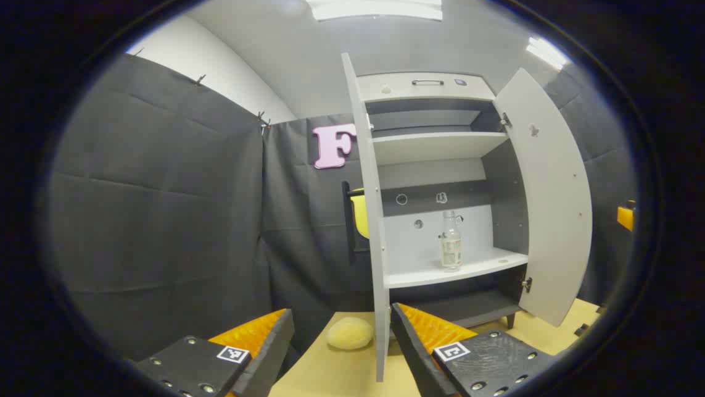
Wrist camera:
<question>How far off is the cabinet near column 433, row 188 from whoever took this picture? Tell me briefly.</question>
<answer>That's 77.1 cm.</answer>
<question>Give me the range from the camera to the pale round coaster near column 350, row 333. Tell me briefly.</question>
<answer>The depth is 53.8 cm.</answer>
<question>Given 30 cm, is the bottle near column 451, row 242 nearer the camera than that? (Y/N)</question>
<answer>N</answer>
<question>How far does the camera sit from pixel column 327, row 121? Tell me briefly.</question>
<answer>Roughly 112.9 cm.</answer>
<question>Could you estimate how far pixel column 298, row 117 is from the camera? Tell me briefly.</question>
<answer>270.4 cm.</answer>
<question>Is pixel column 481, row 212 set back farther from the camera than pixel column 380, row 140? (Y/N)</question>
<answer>Y</answer>
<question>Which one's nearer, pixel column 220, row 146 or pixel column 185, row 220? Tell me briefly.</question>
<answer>Closer: pixel column 185, row 220</answer>
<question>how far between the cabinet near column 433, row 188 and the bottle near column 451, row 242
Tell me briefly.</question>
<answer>About 32.0 cm apart.</answer>
